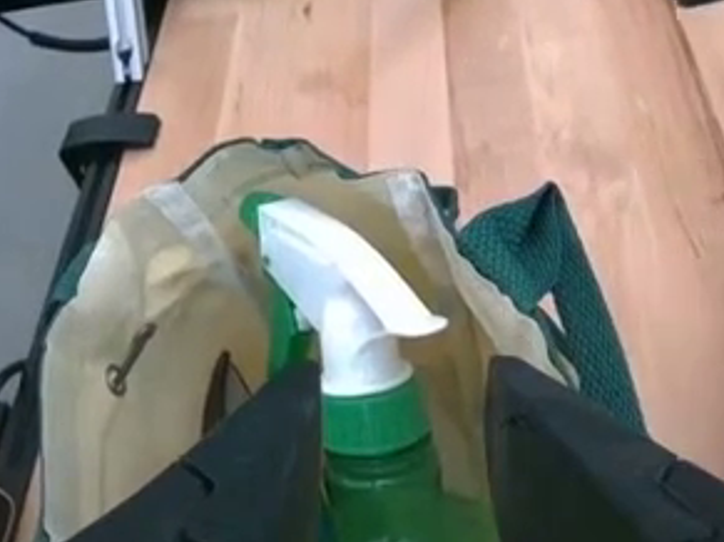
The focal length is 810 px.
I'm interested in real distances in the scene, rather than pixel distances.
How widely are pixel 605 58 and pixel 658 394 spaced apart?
220 mm

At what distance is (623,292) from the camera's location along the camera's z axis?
0.370m

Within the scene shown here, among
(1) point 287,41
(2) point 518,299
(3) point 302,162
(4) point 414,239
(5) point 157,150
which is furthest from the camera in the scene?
(1) point 287,41

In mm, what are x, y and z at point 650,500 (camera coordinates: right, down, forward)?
(24, 19, 69)

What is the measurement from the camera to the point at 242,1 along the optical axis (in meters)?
0.564

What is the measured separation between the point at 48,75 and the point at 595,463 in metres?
2.050

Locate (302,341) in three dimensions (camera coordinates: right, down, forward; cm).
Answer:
(-1.8, 2.1, 23.7)

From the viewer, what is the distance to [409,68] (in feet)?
1.611

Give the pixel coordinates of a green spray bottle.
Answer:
[376,523]

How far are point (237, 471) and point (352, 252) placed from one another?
14.1 cm

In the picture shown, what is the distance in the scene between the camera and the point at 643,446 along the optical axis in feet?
0.262

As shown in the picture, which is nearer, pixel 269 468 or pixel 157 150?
pixel 269 468

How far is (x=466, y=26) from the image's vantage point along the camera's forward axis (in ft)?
1.668

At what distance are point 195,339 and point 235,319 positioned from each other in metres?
0.014

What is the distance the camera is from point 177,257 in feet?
0.784

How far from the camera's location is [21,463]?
357mm

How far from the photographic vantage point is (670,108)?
0.436 meters

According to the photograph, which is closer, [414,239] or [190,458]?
[190,458]
